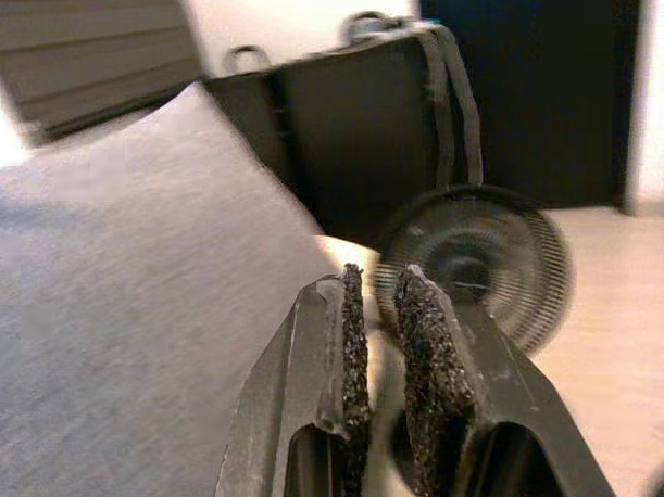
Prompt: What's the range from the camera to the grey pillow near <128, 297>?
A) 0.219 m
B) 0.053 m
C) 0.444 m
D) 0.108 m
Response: A

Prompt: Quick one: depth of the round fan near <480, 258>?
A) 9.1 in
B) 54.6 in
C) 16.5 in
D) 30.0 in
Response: D

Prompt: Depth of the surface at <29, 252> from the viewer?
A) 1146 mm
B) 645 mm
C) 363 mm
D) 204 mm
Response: D

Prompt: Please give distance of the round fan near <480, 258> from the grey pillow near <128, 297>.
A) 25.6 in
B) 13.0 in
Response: A

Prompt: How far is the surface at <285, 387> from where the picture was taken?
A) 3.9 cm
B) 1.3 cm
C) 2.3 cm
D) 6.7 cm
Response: D

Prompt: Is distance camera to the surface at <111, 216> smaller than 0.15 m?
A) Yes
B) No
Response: B

